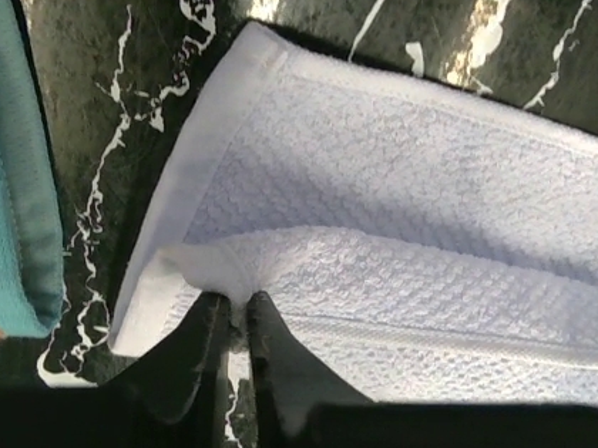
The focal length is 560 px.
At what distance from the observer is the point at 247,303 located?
0.125m

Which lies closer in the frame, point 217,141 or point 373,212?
point 217,141

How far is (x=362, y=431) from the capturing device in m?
0.033

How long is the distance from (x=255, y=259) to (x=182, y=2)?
7.7 cm

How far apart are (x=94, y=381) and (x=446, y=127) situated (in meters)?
0.157

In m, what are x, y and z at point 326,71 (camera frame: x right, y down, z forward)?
(0.007, -0.041, 0.151)

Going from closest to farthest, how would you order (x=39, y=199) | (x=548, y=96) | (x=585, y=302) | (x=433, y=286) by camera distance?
1. (x=39, y=199)
2. (x=548, y=96)
3. (x=433, y=286)
4. (x=585, y=302)

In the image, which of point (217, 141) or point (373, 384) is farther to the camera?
point (373, 384)

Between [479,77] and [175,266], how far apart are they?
104 millimetres

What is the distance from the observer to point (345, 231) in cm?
18.0

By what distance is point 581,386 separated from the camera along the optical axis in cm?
23.4

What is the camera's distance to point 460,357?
20.8cm

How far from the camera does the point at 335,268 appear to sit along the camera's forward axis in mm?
180

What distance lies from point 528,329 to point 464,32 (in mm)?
114

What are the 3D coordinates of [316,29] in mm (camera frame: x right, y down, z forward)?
(4, -51, 145)

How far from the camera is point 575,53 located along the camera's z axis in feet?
0.542

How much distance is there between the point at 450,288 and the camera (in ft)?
0.642

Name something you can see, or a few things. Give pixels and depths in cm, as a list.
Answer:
- white towel (430, 221): 18.8 cm
